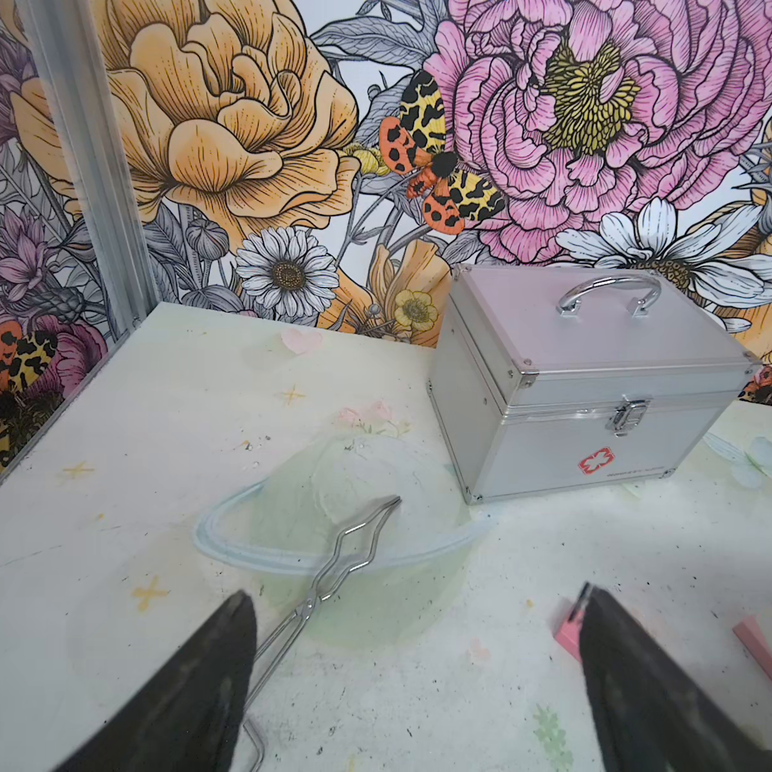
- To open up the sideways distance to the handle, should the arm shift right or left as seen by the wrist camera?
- left
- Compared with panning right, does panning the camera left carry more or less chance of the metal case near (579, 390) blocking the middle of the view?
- less
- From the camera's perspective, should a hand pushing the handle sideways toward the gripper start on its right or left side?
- right
